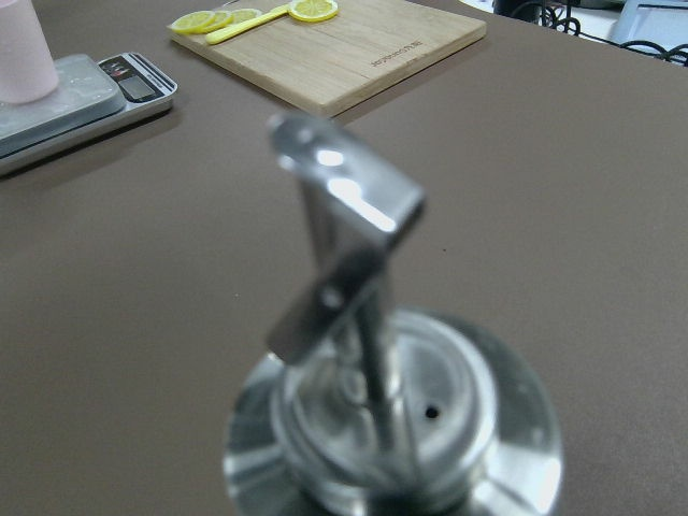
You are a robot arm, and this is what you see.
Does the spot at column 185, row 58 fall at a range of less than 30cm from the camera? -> No
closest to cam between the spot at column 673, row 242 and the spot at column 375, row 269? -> The spot at column 375, row 269
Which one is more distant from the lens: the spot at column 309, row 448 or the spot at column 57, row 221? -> The spot at column 57, row 221
